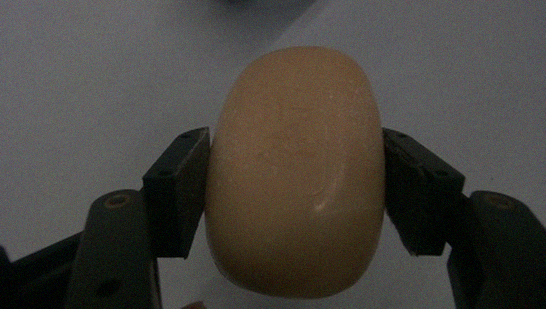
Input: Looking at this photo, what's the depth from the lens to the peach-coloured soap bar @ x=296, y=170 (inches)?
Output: 3.0 inches.
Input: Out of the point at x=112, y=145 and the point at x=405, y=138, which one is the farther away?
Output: The point at x=112, y=145 is more distant.
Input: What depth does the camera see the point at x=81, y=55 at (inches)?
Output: 7.7 inches or so.
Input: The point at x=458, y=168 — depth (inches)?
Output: 7.1 inches or so.
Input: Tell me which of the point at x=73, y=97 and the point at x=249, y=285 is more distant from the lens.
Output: The point at x=73, y=97.
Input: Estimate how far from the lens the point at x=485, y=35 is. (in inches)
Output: 7.7 inches from the camera.
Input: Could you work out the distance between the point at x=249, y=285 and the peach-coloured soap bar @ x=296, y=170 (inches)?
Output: Looks like 1.4 inches.
